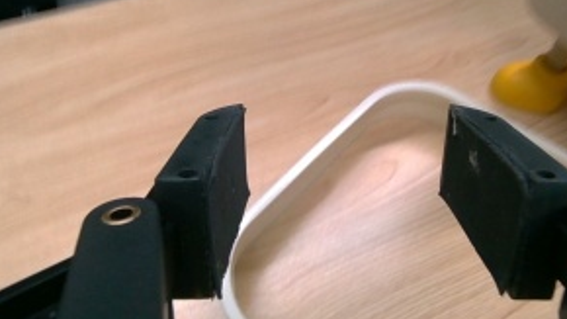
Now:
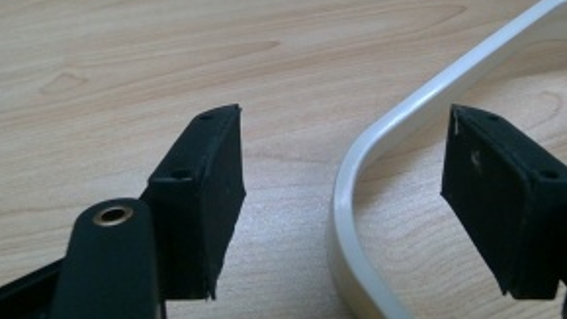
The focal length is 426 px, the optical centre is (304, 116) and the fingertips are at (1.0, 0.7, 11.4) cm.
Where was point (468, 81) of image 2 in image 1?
[324, 162]
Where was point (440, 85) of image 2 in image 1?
[309, 160]
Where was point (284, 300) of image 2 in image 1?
out of view
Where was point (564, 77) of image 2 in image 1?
[398, 146]
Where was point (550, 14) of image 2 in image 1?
[384, 99]
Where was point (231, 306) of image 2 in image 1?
out of view
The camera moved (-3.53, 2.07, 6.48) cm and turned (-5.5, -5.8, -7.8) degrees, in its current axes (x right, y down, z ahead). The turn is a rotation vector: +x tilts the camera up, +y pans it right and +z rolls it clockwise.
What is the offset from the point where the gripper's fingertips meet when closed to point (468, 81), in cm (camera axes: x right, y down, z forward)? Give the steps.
Same point in image 1: (324, 162)
Lens distortion: small
Without the rotation = (324, 162) rotated by (5.5, 5.8, 7.8) degrees = (364, 126)
Shift in x = 364 - 468 = -104 px
Pixels from centre = 364 - 304 = 60 px
Depth = (focal length * move right - pixels from centre * move ahead) / shift = (426 * (-3.53) - 60 * 6.48) / (-104) = (-1503.78 - 388.8) / (-104) = -1892.58 / (-104) = 18.2 cm
Right of the camera = (x - centre x) * depth / focal length = (468 - 304) * 18.2 / 426 = 7.0 cm
Down from the camera = (y - centre y) * depth / focal length = (81 - 116) * 18.2 / 426 = -1.5 cm
Offset = (right, down, depth) - fingertips = (7.0, -1.5, 18.2) - (1.0, 0.7, 11.4) = (6.0, -2.2, 6.8) cm
Is that point where the fingertips would close? no
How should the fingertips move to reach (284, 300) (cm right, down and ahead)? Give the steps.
Same point in image 1: out of view, so can't triangulate
Estimated depth ≈ 14.3 cm
Right of the camera = (x - centre x) * depth / focal length = (284 - 304) * 14.3 / 426 = -0.7 cm
Down from the camera = (y - centre y) * depth / focal length = (300 - 116) * 14.3 / 426 = 6.2 cm
Offset = (right, down, depth) - fingertips = (-0.7, 6.2, 14.3) - (1.0, 0.7, 11.4) = (-1.7, 5.5, 2.9) cm
Is that point where the fingertips would close? no
